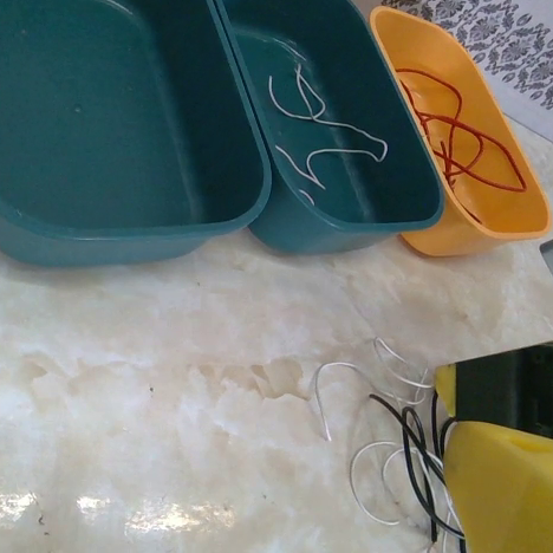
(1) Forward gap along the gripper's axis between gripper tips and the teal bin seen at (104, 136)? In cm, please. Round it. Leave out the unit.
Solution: 24
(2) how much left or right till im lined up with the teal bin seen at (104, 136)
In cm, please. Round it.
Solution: left by 7
